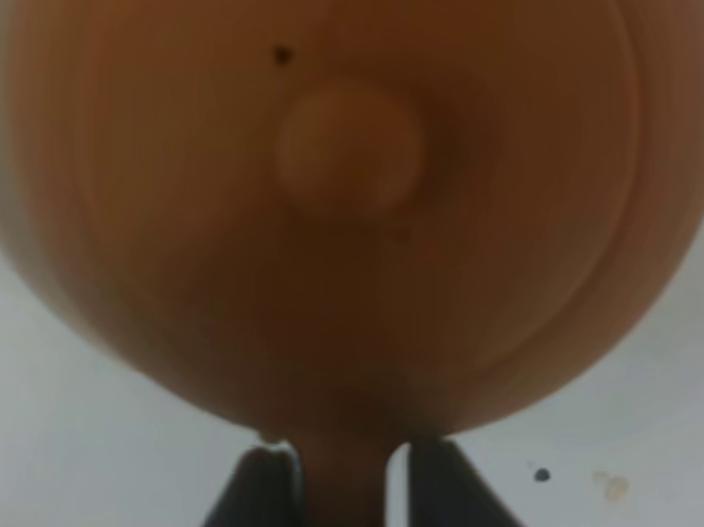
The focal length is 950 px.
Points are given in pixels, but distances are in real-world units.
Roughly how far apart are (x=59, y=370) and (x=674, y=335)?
0.369 feet

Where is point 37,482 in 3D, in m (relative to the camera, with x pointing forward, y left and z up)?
(0.175, 0.059, -0.041)

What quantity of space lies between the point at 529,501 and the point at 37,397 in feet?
0.311

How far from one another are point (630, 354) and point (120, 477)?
0.097 m

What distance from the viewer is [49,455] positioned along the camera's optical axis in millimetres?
174

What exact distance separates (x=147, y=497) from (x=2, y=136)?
7.2 cm

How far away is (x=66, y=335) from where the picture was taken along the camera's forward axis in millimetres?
168

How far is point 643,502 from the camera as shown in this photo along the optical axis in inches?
7.40

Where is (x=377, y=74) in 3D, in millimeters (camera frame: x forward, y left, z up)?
(144, -4, 29)

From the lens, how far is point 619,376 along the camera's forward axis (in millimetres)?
180

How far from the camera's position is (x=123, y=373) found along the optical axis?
171mm

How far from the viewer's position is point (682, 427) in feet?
0.604

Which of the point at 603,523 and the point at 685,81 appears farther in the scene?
the point at 603,523

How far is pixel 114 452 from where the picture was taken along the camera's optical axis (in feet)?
0.574

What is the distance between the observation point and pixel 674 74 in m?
0.160

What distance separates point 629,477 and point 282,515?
107 millimetres

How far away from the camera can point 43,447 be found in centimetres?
17.4

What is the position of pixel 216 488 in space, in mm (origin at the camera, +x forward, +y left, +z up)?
(179, 26, -42)
